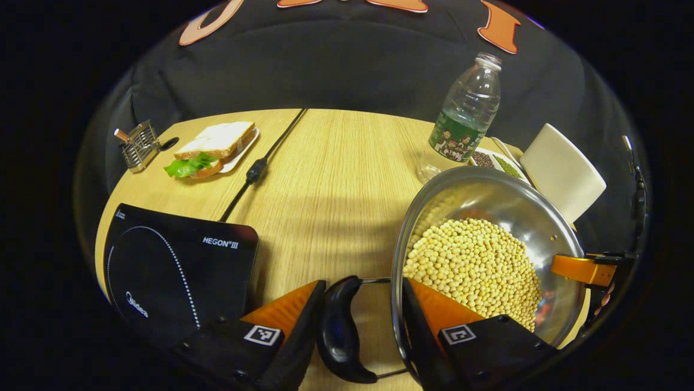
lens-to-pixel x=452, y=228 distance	185mm
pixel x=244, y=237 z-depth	132mm
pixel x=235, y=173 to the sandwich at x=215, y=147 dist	55mm
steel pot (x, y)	x=496, y=199
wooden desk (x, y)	x=329, y=188
